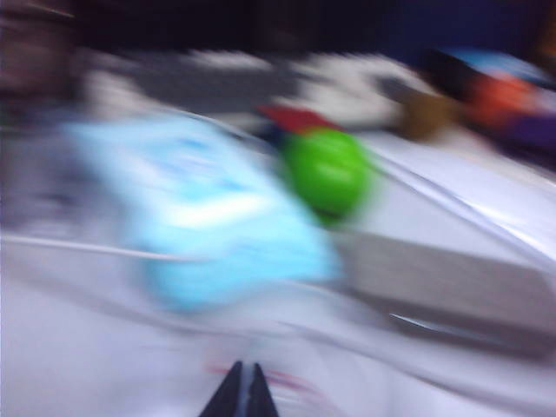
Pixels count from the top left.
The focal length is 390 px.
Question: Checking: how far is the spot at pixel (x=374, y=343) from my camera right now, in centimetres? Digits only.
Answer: 26.1

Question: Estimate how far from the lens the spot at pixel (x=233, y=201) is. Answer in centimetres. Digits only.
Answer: 29.1

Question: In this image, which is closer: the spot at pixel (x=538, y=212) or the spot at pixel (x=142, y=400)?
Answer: spot at pixel (x=142, y=400)

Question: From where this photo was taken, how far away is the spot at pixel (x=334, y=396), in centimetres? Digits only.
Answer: 22.9

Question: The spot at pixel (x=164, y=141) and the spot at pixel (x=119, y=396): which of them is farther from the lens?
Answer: spot at pixel (x=164, y=141)

